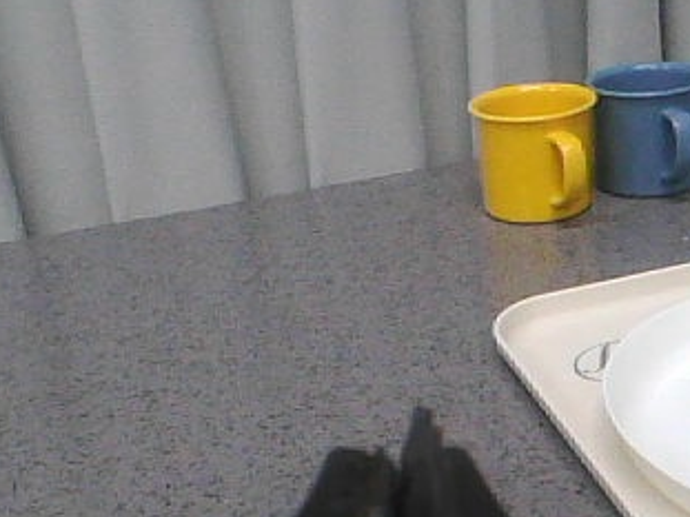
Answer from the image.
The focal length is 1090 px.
the spot at column 675, row 338 observed depth: 48 centimetres
the spot at column 269, row 267 or the spot at column 165, row 416 farther away: the spot at column 269, row 267
the spot at column 544, row 495 camera distance: 40 centimetres
point-to-point distance the spot at column 529, row 507–the spot at column 640, row 207: 32 centimetres
the spot at column 209, row 251 range from camera: 68 centimetres
depth reading for the spot at column 640, row 207: 67 centimetres
the spot at column 209, row 251–the spot at column 544, row 495 distance: 33 centimetres
